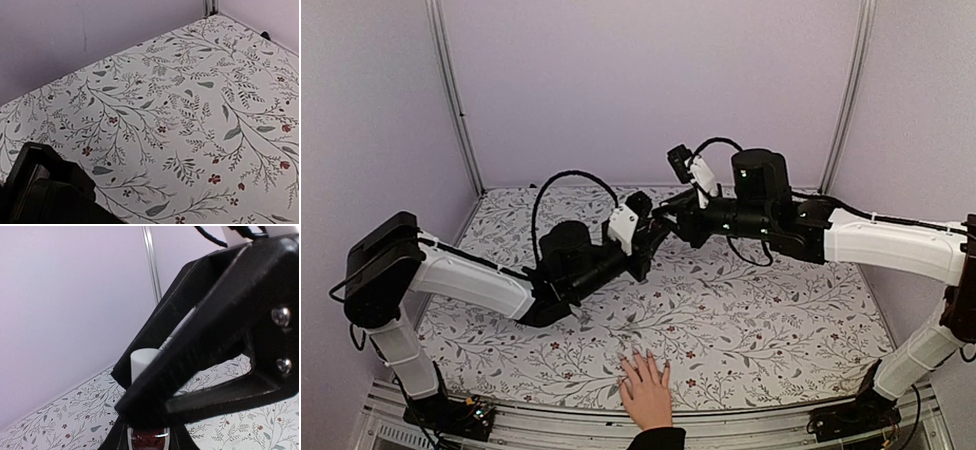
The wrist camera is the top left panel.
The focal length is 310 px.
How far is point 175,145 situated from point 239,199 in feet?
0.443

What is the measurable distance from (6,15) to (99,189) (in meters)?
0.408

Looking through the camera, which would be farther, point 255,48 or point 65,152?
point 255,48

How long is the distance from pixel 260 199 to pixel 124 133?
0.242m

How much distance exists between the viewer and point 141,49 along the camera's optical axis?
0.700 metres

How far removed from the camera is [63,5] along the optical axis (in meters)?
0.639

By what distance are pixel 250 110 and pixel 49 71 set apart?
0.462 metres

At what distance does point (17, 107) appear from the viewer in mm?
613

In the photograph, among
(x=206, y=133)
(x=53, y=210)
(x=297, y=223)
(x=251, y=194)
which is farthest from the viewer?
(x=206, y=133)

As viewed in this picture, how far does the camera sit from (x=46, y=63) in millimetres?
695

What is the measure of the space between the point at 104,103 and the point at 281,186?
1.128 feet

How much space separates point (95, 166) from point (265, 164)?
255 millimetres

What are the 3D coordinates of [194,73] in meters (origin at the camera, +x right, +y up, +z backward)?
(0.088, 0.075, -0.606)

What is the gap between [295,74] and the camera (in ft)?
1.835

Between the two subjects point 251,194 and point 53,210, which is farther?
point 251,194

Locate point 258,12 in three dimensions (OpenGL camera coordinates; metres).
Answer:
(0.256, 0.238, -0.688)

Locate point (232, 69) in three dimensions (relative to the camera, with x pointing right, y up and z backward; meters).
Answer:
(0.162, 0.084, -0.597)

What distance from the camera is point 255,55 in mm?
621

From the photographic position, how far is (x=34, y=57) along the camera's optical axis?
67.1 cm

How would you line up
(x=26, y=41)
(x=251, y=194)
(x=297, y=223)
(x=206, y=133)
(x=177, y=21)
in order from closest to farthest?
(x=297, y=223)
(x=251, y=194)
(x=206, y=133)
(x=26, y=41)
(x=177, y=21)

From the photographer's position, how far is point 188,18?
828 mm

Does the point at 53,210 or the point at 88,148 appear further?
the point at 88,148

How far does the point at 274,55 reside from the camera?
2.015 ft
